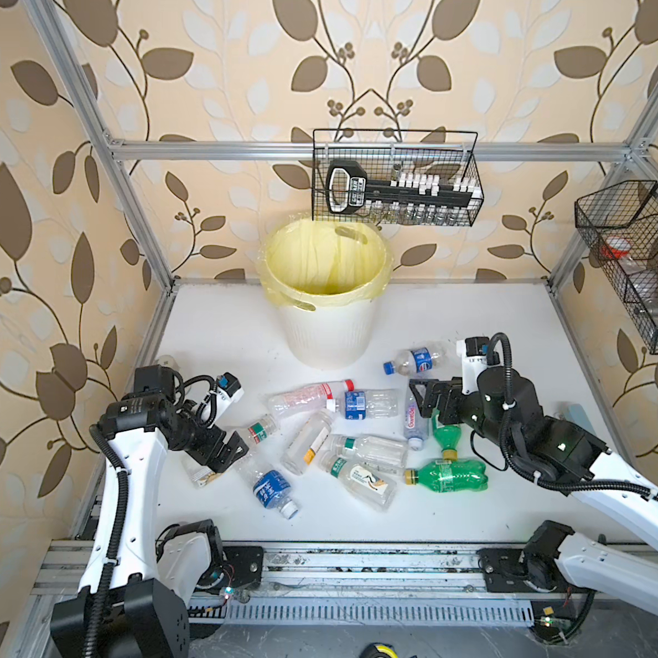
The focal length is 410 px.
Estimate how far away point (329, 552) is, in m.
0.781
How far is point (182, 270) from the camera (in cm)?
124.0
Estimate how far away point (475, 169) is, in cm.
87.8
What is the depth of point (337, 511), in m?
0.833
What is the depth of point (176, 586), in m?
0.504
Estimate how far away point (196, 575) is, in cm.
59.7
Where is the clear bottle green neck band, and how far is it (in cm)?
(384, 455), 87.7 cm
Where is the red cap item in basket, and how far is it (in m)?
(617, 247), 0.817 m
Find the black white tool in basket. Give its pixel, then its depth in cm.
(350, 190), 85.4 cm
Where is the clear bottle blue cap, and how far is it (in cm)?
(425, 358), 99.2 cm
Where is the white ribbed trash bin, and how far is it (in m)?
(337, 335), 0.924 m
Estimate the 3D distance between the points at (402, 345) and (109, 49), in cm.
90.1
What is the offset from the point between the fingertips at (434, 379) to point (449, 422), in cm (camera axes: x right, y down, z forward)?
0.1, 5.6, -9.5
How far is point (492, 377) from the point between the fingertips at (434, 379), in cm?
19.2
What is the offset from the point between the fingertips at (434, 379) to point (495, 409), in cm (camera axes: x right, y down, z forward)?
3.1, 1.1, -21.0
